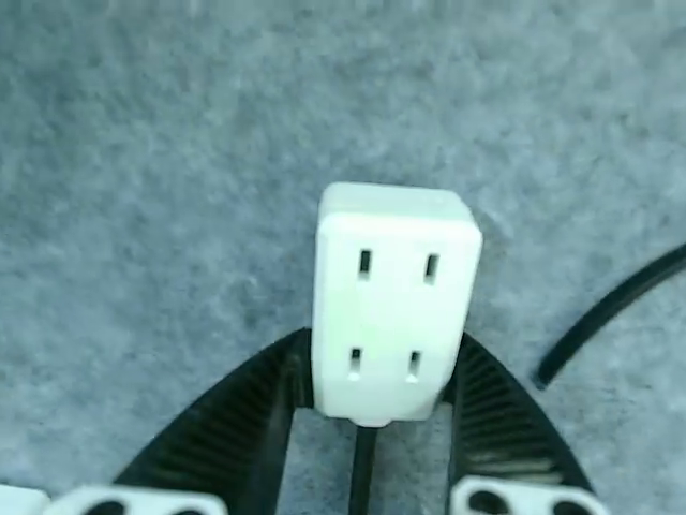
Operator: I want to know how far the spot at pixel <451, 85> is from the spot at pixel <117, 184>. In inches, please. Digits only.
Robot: 3.0
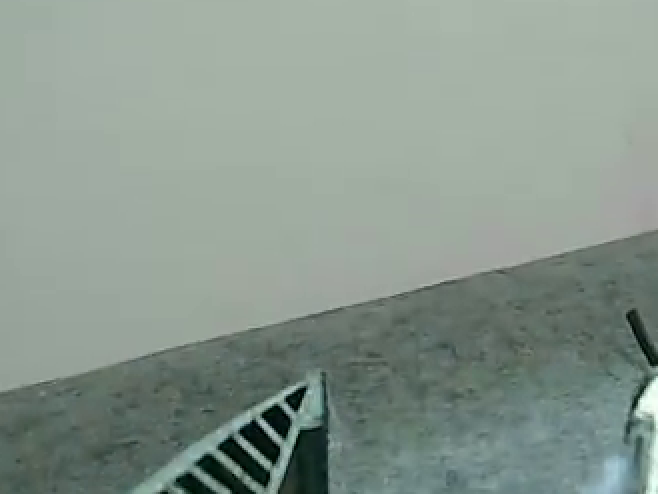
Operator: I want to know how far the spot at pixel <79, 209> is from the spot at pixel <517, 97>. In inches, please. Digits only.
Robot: 8.2
